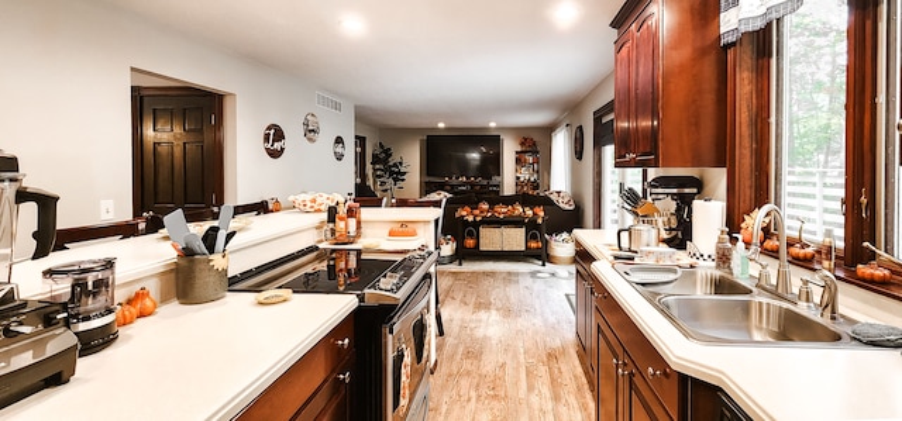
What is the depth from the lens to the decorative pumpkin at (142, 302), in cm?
137.5
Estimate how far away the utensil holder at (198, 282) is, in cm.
149.5
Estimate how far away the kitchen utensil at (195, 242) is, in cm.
149.5
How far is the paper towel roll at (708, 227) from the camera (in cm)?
232.2
